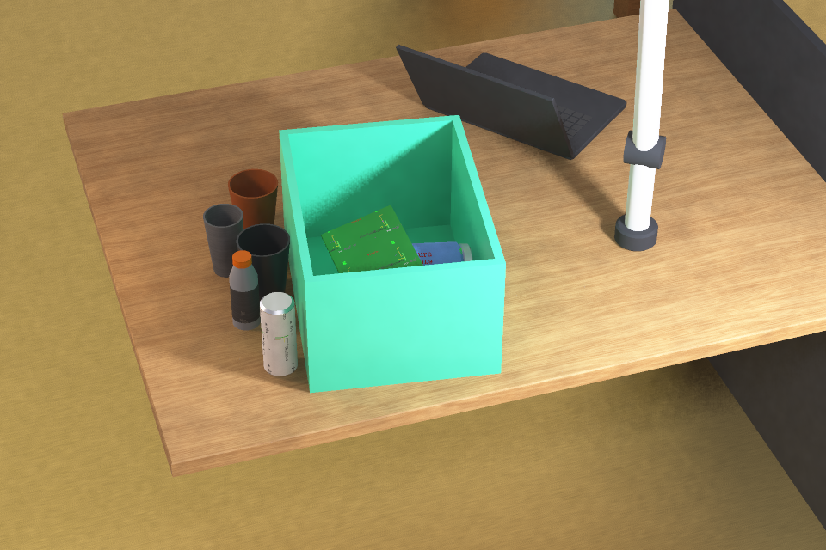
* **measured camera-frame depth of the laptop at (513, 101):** 3.11 meters
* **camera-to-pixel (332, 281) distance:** 2.59 meters
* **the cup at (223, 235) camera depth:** 2.88 meters
